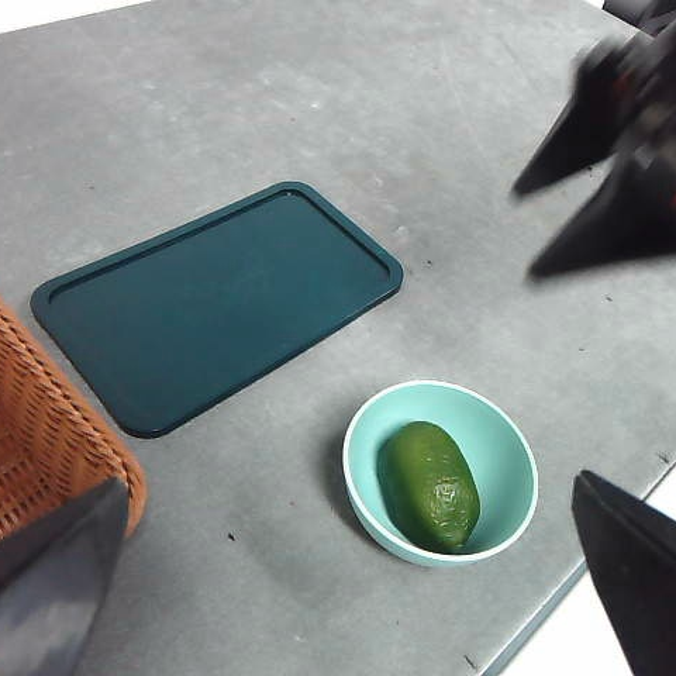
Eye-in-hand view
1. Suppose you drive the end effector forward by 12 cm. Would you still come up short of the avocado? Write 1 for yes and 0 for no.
1
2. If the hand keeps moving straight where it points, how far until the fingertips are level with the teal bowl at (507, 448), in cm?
Roughly 26.0 cm.
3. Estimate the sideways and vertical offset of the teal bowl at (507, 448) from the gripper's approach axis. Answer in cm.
10.0 cm to the right and 14.2 cm down.
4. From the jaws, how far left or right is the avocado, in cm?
4.4 cm to the right.
